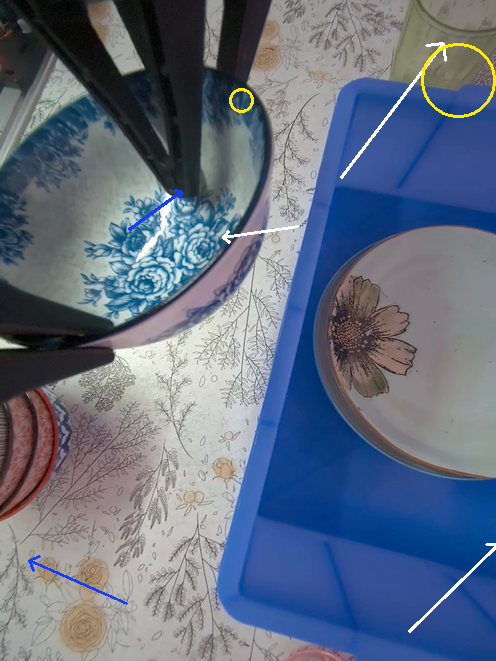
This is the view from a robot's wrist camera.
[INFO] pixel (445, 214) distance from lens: 28.4 centimeters
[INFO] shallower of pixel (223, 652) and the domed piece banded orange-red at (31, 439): the domed piece banded orange-red at (31, 439)
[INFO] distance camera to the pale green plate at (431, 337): 22.9 centimeters
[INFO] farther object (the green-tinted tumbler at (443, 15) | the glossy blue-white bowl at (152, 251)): the green-tinted tumbler
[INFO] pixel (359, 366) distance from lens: 22.2 centimeters
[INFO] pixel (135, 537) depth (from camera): 24.8 centimeters
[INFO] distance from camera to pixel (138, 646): 23.0 centimeters
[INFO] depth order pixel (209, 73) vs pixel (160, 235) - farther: pixel (160, 235)
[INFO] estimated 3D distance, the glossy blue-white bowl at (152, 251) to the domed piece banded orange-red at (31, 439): 16.0 centimeters
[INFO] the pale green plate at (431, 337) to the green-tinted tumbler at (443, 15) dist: 25.6 centimeters
